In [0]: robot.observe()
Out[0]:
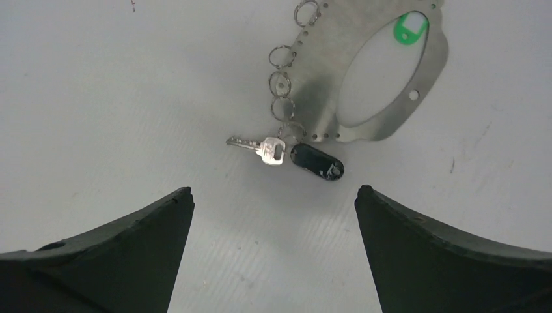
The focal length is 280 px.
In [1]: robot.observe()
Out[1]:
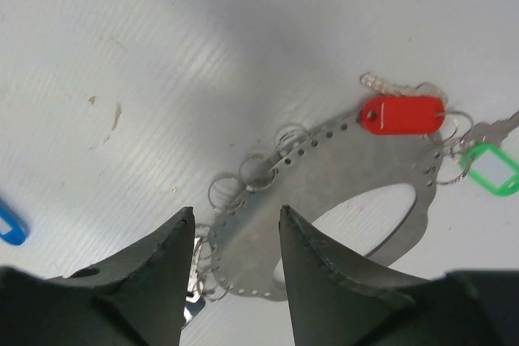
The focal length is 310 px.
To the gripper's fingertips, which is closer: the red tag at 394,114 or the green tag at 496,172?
red tag

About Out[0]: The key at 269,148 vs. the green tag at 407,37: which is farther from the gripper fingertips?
green tag

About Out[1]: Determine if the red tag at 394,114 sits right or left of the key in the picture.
left

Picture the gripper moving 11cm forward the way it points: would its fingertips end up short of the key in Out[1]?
no

